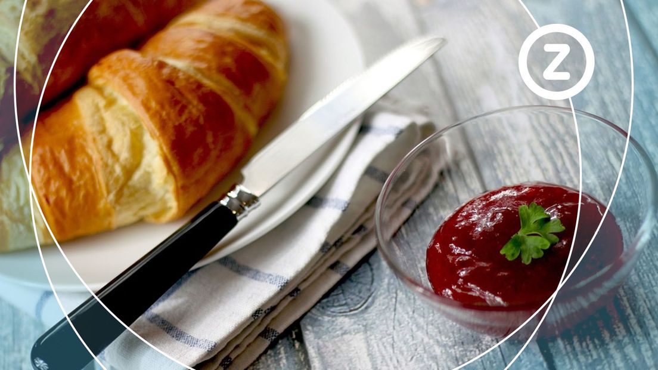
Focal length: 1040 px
How much is the width of the green herb garnish at (532, 234)? Measure in centimeters. A rough figure will do.
2 cm
What's the span of the red jam at (494, 227) along its longest direction?
A. 3 cm
B. 4 cm
C. 7 cm
D. 10 cm
C.
Which one is closer to the lens, the green herb garnish at (532, 234) or the metal knife ferrule at (240, 201), in this image?
A. the metal knife ferrule
B. the green herb garnish
B.
